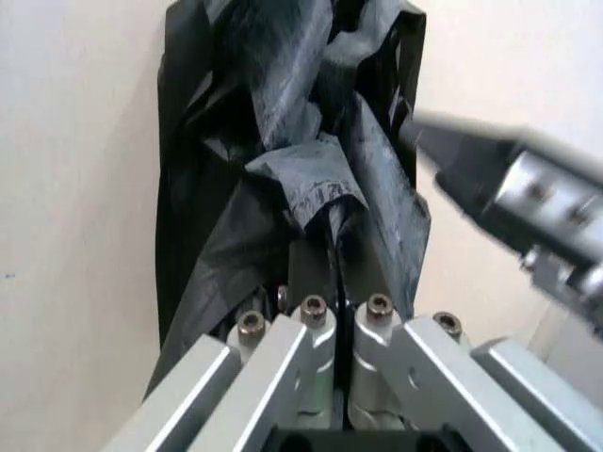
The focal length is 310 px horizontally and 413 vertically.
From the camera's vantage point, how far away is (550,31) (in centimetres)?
48.9

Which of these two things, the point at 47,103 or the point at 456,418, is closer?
the point at 456,418

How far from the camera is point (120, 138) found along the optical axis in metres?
0.292

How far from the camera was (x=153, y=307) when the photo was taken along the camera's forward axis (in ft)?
1.177

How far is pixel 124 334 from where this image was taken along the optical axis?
35.5cm

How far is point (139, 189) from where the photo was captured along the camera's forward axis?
31.4cm

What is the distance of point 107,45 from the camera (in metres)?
0.266

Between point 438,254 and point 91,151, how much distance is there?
535 mm

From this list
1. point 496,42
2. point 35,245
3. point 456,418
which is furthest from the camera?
point 496,42

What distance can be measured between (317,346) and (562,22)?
646 mm

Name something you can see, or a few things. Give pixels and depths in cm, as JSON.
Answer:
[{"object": "bag", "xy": [311, 180], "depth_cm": 12.1}]

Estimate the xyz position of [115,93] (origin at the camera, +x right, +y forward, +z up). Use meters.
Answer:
(-0.171, 0.279, 0.093)

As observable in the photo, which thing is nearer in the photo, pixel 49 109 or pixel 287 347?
pixel 287 347

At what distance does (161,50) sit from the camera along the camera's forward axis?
283 mm

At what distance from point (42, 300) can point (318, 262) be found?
0.337 m

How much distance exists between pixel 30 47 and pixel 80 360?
9.64 inches

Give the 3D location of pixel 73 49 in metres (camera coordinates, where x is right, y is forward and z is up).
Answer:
(-0.193, 0.257, 0.115)

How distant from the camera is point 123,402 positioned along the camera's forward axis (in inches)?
15.04
